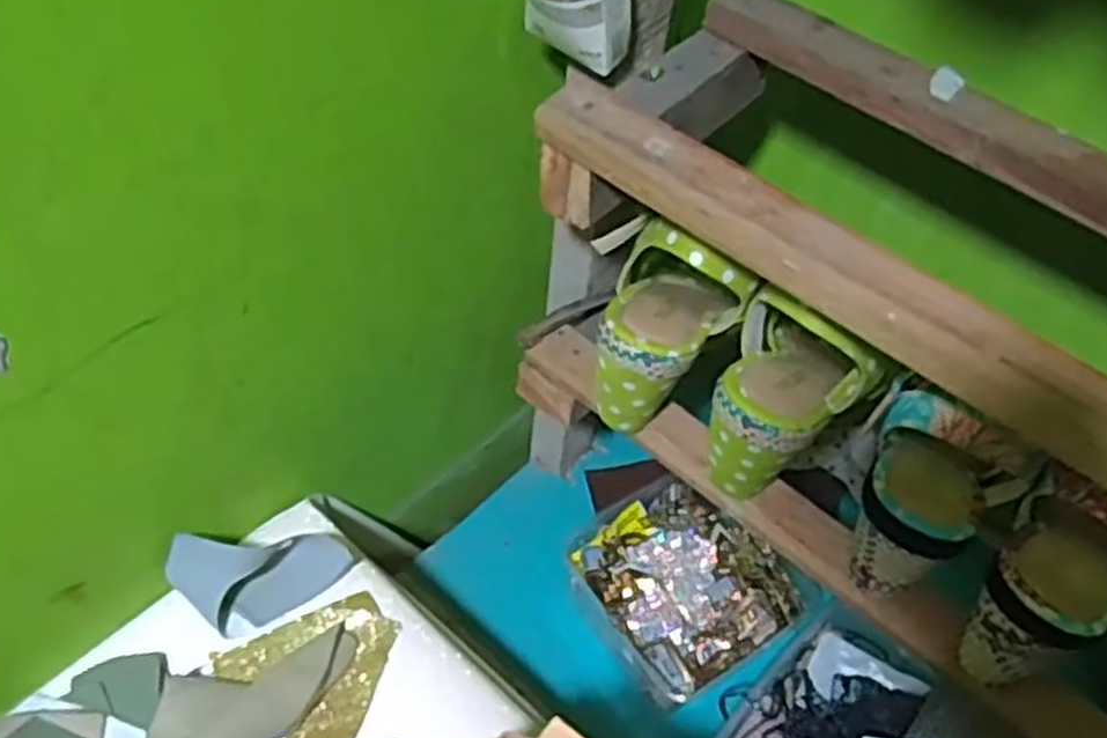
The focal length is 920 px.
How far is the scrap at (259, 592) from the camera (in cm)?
60.6
